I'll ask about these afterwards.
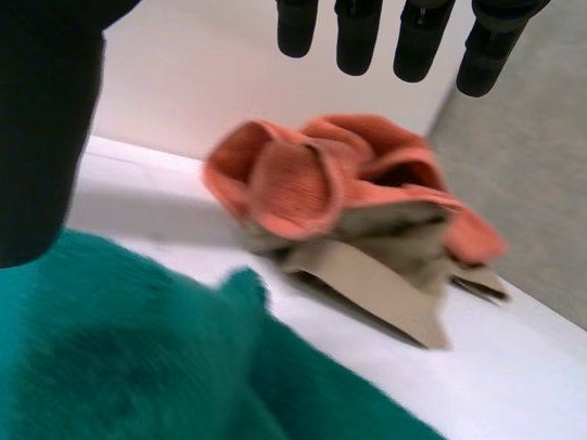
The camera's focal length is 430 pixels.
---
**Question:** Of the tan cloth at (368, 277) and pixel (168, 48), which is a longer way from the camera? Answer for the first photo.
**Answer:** pixel (168, 48)

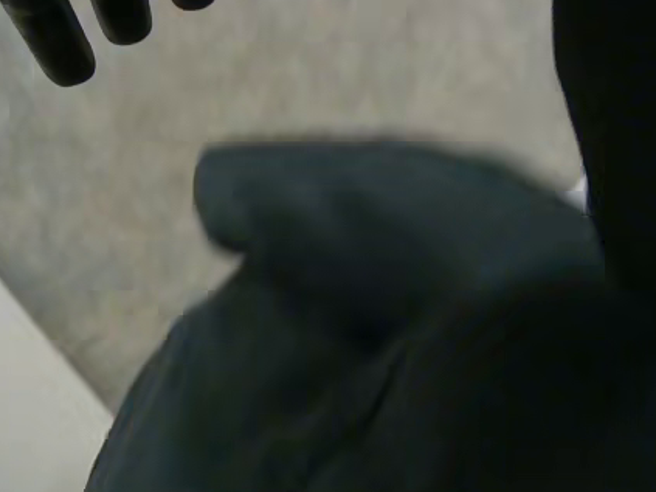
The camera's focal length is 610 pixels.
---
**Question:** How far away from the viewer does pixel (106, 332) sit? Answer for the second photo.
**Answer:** 51.9 cm

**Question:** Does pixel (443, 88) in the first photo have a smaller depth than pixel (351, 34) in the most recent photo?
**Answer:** no

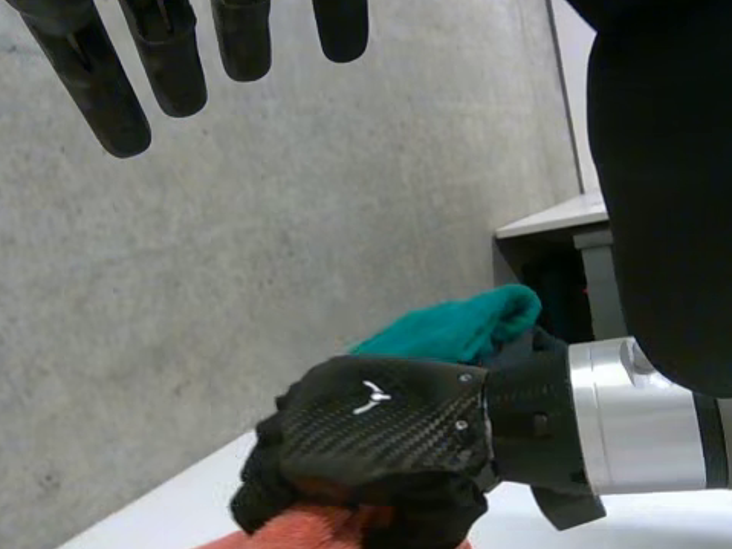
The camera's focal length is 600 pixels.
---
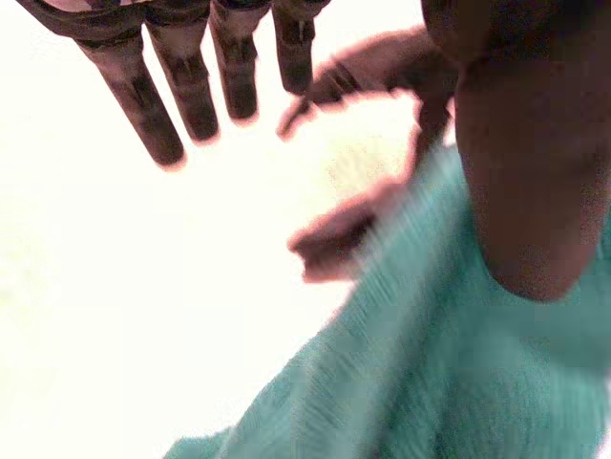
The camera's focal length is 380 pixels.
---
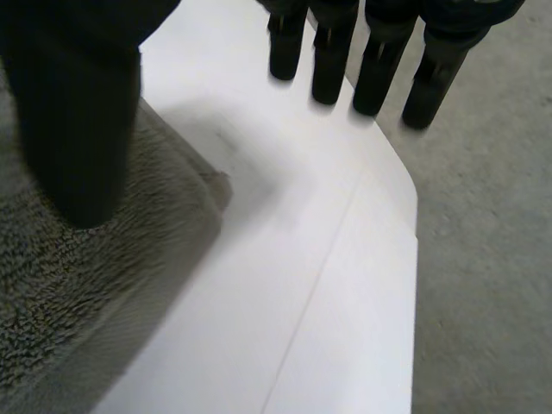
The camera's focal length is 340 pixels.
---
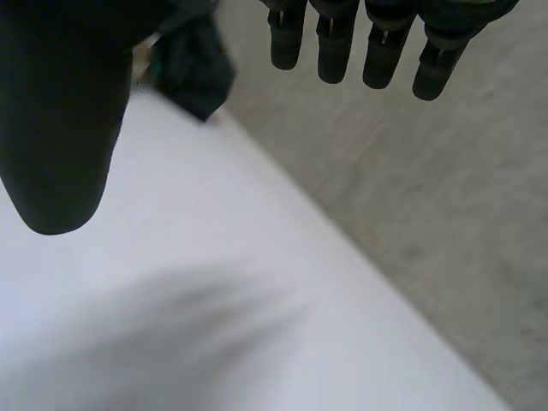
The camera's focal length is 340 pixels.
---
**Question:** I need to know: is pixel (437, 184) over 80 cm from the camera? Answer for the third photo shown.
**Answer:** yes

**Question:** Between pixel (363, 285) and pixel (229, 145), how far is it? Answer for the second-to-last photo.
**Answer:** 15.7 cm

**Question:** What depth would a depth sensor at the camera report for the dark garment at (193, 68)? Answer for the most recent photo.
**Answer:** 64.1 cm

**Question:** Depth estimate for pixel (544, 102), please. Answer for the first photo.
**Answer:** 67.7 cm

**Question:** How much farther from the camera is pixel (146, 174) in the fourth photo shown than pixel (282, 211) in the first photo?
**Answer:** 38.5 cm

